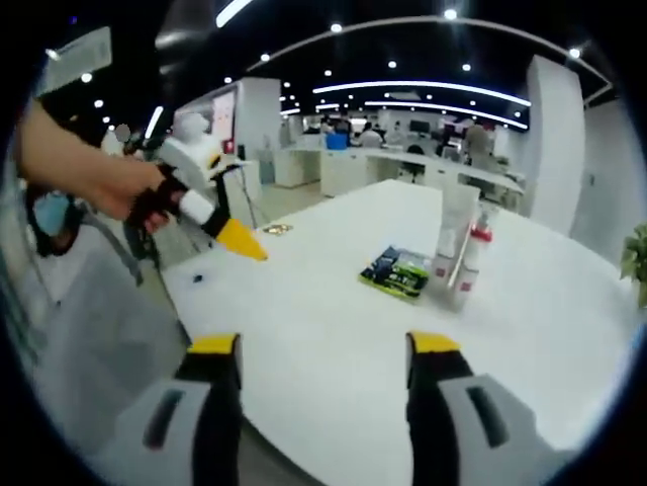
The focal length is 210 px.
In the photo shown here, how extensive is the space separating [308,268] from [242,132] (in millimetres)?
4498

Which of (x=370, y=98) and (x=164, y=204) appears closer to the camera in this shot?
(x=164, y=204)

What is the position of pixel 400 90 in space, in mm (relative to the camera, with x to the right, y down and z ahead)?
(2082, -4088, 4404)

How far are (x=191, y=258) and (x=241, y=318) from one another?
0.778 ft

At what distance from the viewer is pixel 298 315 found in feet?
0.971

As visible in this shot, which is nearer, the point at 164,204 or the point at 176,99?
the point at 164,204

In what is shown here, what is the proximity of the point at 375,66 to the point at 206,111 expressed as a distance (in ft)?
15.450

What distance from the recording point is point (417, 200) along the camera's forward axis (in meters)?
0.780

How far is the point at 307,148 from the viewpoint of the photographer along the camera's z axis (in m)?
3.196

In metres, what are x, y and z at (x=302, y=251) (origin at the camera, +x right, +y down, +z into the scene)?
(-0.046, 0.022, 0.457)

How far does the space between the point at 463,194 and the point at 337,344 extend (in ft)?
0.910

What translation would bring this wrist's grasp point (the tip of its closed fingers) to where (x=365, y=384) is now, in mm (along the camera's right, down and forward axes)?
(35, 106, 69)

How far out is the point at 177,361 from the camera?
0.665ft

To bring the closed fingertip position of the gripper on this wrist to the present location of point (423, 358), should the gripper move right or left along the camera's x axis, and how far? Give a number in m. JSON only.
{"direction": "right", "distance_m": 0.035}

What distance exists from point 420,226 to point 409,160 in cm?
205.9

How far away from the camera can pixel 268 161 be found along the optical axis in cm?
414.8

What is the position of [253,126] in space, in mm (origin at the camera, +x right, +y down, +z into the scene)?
(-1532, -2490, 3914)

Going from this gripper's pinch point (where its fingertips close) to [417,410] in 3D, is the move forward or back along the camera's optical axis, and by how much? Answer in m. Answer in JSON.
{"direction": "back", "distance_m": 0.070}

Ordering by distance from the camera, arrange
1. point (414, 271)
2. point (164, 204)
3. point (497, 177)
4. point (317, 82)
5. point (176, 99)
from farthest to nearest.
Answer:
point (317, 82)
point (176, 99)
point (497, 177)
point (414, 271)
point (164, 204)

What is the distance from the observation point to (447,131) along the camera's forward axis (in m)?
3.680

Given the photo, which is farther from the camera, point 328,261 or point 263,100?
point 263,100

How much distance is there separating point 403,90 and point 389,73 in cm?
104.6

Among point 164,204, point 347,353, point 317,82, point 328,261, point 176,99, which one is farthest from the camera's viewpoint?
point 317,82

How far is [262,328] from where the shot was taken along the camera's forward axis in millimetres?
271

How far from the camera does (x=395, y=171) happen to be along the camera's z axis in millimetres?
3282

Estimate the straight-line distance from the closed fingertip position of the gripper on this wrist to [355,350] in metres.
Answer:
0.141

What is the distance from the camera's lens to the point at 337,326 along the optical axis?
0.907ft
